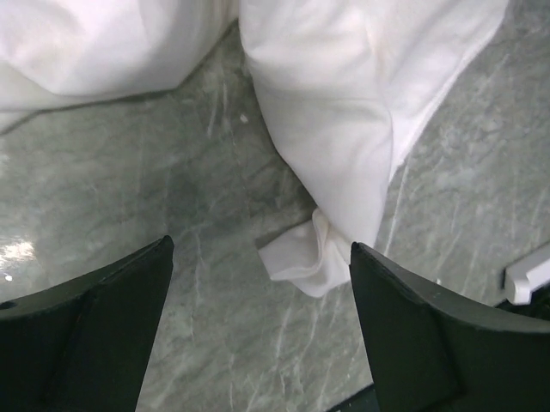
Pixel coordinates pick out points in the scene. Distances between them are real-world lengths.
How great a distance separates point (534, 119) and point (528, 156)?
0.036 meters

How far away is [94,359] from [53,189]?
10.5cm

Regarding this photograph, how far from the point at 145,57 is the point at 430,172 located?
0.230m

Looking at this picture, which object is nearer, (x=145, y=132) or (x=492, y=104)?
(x=145, y=132)

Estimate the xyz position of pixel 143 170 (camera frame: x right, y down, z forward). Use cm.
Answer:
(-6.8, -2.0, 17.5)

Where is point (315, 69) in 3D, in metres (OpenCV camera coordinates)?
(0.019, -0.064, 0.155)

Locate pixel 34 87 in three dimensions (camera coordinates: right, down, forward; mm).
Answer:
(-92, -47, 128)

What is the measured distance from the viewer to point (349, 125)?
0.573 ft

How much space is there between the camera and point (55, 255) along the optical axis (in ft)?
0.545

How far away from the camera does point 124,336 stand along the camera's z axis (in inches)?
4.08

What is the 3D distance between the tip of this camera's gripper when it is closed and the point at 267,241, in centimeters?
7.1

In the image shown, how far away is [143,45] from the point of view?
13.0 centimetres

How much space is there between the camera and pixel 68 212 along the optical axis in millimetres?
164

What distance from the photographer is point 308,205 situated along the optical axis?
0.227 m

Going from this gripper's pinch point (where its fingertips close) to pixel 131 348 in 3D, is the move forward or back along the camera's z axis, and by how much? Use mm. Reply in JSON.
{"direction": "back", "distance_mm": 41}

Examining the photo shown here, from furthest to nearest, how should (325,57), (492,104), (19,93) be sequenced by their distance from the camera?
(492,104), (325,57), (19,93)

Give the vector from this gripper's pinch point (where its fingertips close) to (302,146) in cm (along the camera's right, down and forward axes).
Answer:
(2.1, -5.1, 3.3)

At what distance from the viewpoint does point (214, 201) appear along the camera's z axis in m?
0.197

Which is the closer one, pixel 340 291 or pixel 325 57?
pixel 325 57

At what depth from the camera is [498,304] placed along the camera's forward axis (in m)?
0.380

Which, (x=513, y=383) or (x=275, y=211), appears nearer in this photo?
(x=513, y=383)

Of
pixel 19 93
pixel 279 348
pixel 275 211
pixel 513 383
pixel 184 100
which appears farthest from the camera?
pixel 279 348

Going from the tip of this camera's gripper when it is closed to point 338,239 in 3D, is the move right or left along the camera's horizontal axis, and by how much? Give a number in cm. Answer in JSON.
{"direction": "right", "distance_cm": 4.4}

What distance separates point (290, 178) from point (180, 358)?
13.4 cm

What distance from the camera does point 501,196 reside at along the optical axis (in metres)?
0.328

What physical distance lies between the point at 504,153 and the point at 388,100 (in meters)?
0.173
